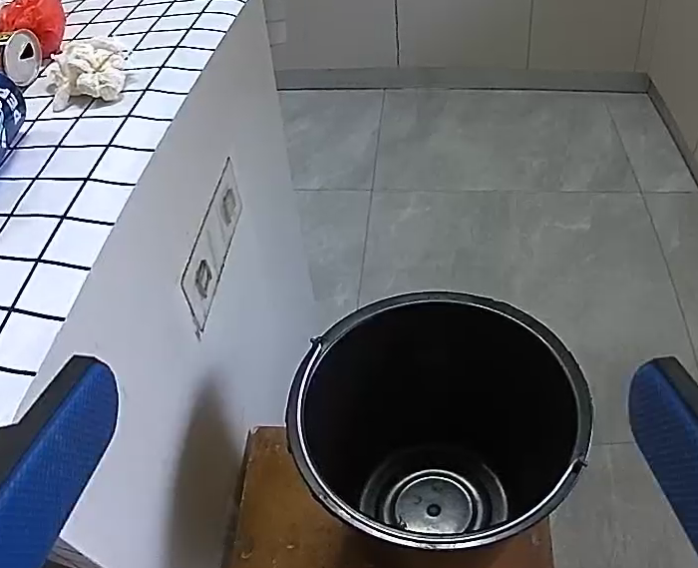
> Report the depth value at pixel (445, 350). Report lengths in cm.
That's 59.1 centimetres.
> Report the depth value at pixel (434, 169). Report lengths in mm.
1742 millimetres or so.
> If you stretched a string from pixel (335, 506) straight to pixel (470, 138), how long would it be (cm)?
Approximately 157.2 centimetres.
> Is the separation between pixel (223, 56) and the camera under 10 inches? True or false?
False.
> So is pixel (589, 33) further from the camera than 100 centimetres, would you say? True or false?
True.
